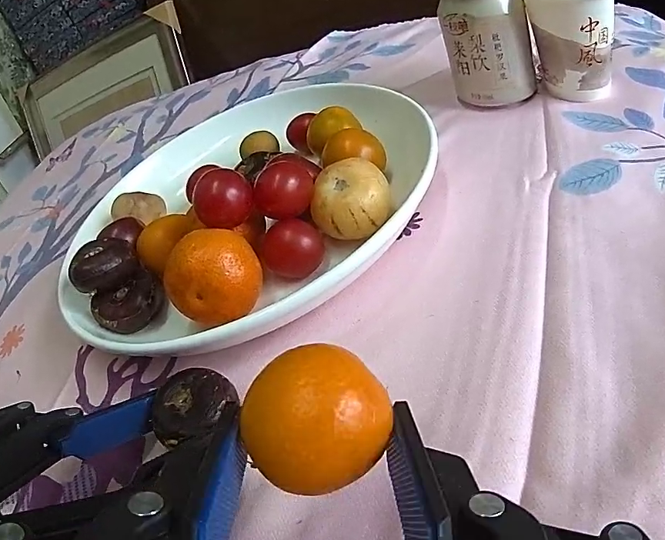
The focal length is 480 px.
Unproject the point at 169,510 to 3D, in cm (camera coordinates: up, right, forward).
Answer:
(-4.2, -2.9, 7.3)

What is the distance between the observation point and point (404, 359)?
0.197 metres

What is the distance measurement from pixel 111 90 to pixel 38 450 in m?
1.283

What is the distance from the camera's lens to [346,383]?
0.103 meters

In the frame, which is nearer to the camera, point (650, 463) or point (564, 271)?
point (650, 463)

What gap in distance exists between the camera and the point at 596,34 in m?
0.251

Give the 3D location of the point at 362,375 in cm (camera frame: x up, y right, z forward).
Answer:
(-2.4, 0.7, 10.7)

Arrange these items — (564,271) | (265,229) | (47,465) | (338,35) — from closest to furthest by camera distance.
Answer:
(47,465), (564,271), (265,229), (338,35)

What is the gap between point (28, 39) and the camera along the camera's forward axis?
48.59 inches

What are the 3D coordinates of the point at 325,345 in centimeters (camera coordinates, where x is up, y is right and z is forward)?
(-1.8, -0.2, 11.5)

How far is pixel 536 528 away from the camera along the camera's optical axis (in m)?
0.067

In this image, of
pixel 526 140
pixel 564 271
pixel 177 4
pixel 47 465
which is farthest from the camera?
pixel 177 4

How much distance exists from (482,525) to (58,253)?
0.423 metres

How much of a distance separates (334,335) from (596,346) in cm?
11.6

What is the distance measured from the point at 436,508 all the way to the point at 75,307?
0.829ft

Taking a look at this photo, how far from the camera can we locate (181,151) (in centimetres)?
37.4

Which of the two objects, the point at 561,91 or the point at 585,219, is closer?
the point at 585,219

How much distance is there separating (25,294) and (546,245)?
0.400m

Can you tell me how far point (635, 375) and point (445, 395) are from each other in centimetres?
7.7

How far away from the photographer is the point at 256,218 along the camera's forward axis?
0.247 meters

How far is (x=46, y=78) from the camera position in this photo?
1.201m

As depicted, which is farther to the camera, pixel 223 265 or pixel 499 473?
pixel 223 265

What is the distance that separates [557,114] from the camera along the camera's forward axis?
288mm
